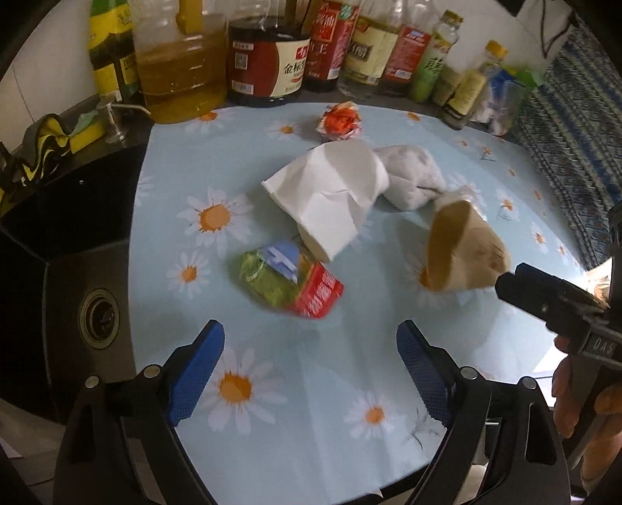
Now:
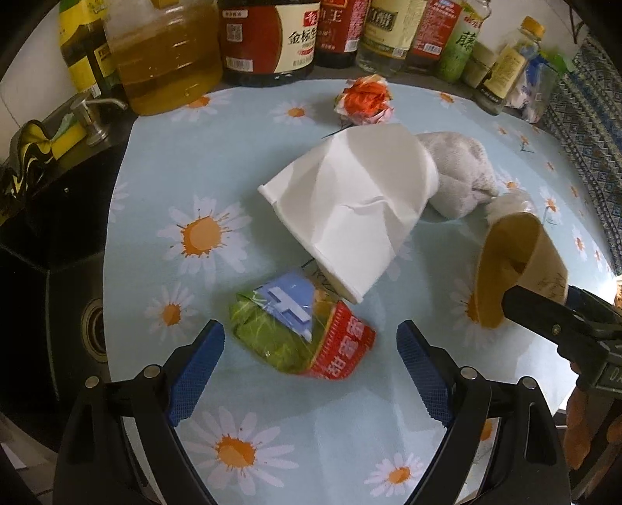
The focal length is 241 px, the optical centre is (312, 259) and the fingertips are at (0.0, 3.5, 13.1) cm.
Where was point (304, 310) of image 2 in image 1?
[292, 263]
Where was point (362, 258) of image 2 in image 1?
[332, 230]
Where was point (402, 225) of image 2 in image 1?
[360, 208]
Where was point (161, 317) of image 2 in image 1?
[180, 276]
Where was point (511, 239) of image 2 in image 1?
[453, 223]
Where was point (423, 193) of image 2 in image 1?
[375, 187]
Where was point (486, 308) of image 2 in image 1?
[435, 277]
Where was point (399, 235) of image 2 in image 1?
[359, 216]
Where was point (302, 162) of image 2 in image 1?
[292, 166]
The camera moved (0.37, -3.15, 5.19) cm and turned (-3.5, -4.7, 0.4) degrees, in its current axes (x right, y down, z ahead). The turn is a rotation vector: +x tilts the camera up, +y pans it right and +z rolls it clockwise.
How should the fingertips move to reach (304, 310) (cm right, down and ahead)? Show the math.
Same point in image 1: (292, 263)
Lens distortion: small
Without the rotation = (292, 263) rotated by (3.5, 4.7, -0.4) degrees = (312, 248)
Disparity in y = 248 − 310 = -62 px
Pixels from centre = 248 − 259 = -11 px
Depth = (focal length × move down − pixels from centre × move ahead) / disparity = (241 × (-3.15) − (-11) × 5.19) / (-62) = (-759.15 − (-57.09)) / (-62) = -702.06 / (-62) = 11.3 cm
Right of the camera = (x − centre x) × depth / focal length = (304 − 312) × 11.3 / 241 = -0.4 cm
Down from the camera = (y − centre y) × depth / focal length = (310 − 259) × 11.3 / 241 = 2.4 cm
Offset = (right, down, depth) − fingertips = (-0.4, 2.4, 11.3) − (0.0, 3.5, 13.1) = (-0.4, -1.1, -1.8) cm
Between the fingers? maybe
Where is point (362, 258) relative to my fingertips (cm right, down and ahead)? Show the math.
Same point in image 1: (332, 230)
Lens distortion: small
Without the rotation = (332, 230) rotated by (3.5, 4.7, -0.4) degrees = (352, 214)
Disparity in y = 214 − 258 = -44 px
Pixels from centre = 214 − 259 = -45 px
Depth = (focal length × move down − pixels from centre × move ahead) / disparity = (241 × (-3.15) − (-45) × 5.19) / (-44) = (-759.15 − (-233.55)) / (-44) = -525.6 / (-44) = 11.9 cm
Right of the camera = (x − centre x) × depth / focal length = (362 − 312) × 11.9 / 241 = 2.5 cm
Down from the camera = (y − centre y) × depth / focal length = (258 − 259) × 11.9 / 241 = 0.0 cm
Offset = (right, down, depth) − fingertips = (2.5, 0.0, 11.9) − (0.0, 3.5, 13.1) = (2.5, -3.5, -1.2) cm
Between the fingers? no
